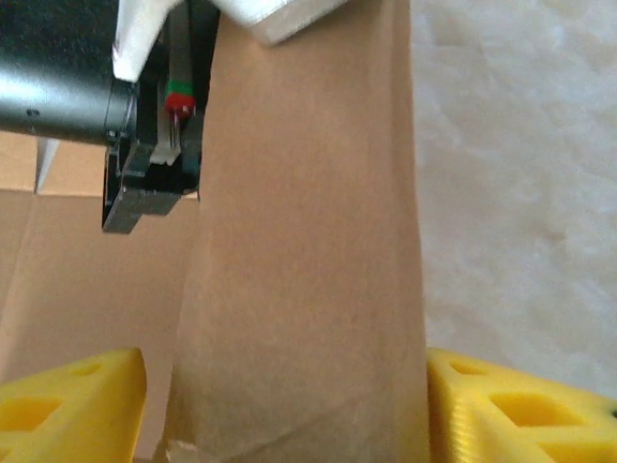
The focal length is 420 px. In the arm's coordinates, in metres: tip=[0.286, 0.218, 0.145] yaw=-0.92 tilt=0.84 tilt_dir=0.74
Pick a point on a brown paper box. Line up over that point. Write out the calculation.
Brown paper box: at (291, 265)
Going straight down, the gripper lands at: (277, 369)
Offset right in the picture ≈ 0.005 m
Offset up in the picture ≈ 0.019 m
Picture right, in the arm's axes = (cos(yaw), sin(yaw)) = (cos(-0.92), sin(-0.92)) = (0.606, -0.796)
Picture up, in the arm's axes = (-sin(yaw), cos(yaw)) = (0.796, 0.606)
Move = offset right × picture right + offset up × picture up = 0.005 × (0.606, -0.796) + 0.019 × (0.796, 0.606) = (0.018, 0.008) m
Target = tip + move = (0.286, 0.218) + (0.018, 0.008) = (0.304, 0.226) m
Length of the move = √(0.018² + 0.008²) = 0.01970 m
Lined up already (within 0.02 m)? 0.01970 < 0.02, so yes
